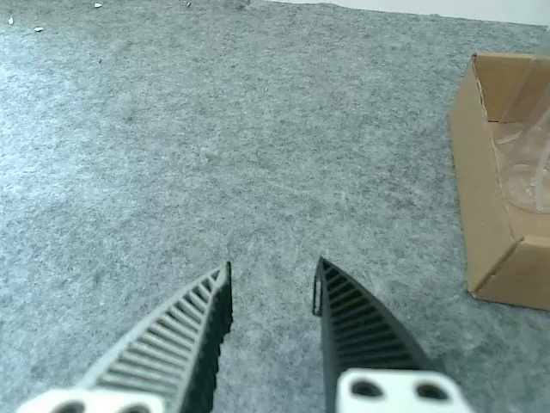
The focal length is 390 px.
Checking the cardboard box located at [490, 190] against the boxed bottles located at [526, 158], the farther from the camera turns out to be the boxed bottles.
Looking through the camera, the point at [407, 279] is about 8.4in away.
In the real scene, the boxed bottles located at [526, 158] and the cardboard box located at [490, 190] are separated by 3.2in, point to point.
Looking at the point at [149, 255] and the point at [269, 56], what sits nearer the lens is the point at [149, 255].
